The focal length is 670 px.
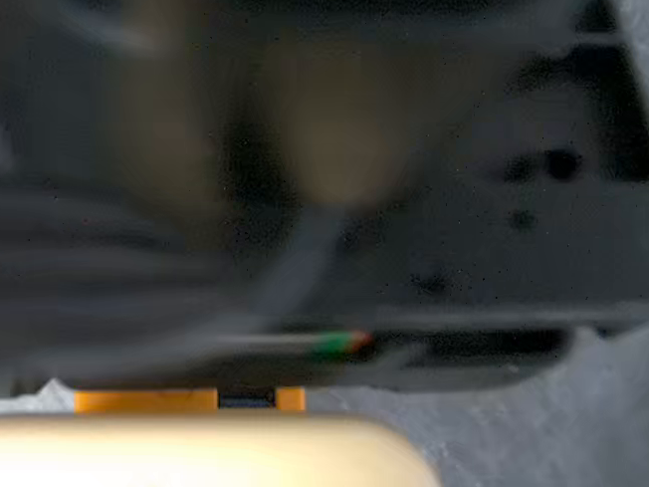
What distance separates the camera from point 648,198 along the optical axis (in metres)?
0.084

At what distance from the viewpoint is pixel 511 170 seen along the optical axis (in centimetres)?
8.4

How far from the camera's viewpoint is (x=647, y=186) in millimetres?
85

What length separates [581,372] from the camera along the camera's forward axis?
0.214m

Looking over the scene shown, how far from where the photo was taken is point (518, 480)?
206 mm

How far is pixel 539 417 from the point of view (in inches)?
8.25

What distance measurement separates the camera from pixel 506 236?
7.9cm
